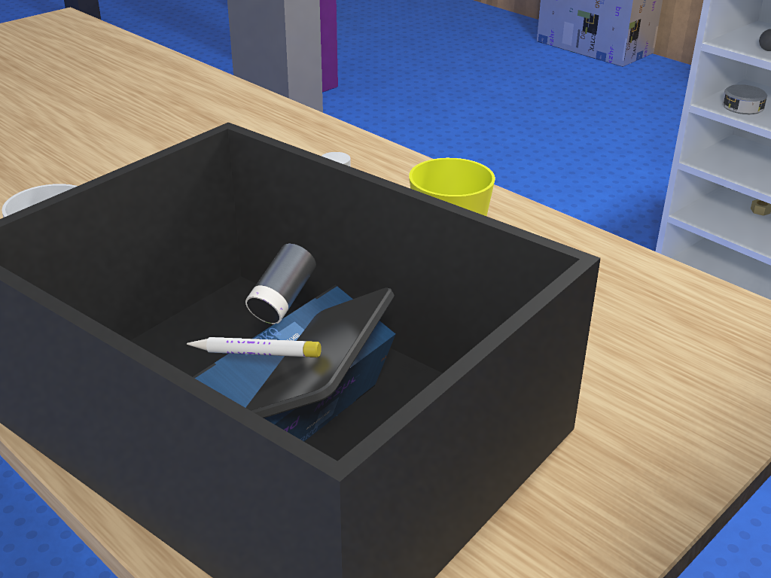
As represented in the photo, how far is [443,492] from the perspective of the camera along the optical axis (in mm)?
630

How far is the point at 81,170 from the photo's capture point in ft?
3.98

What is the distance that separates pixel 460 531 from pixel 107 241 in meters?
0.40

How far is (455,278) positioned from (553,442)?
157 mm

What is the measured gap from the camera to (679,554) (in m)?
0.69

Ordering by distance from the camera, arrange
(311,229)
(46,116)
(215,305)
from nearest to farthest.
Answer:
(311,229)
(215,305)
(46,116)

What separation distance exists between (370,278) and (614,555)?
0.33 m

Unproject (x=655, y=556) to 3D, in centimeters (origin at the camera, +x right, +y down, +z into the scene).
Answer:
(19.7, 19.5, 69.1)

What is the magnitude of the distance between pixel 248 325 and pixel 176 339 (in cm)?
6.9

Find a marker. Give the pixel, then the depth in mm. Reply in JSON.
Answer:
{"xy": [259, 347], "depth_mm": 688}

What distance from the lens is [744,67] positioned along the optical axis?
6.839ft

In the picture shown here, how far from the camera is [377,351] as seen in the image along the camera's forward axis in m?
0.79

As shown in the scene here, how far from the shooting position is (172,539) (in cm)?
68.5

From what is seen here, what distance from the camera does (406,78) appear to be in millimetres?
3234

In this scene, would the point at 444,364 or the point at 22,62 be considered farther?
the point at 22,62

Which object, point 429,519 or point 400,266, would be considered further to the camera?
point 400,266

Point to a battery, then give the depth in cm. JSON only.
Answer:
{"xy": [281, 284], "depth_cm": 76.1}

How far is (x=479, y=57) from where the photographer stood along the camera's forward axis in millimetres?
3415

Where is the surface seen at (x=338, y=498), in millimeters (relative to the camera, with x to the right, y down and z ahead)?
(-26, 115, 521)
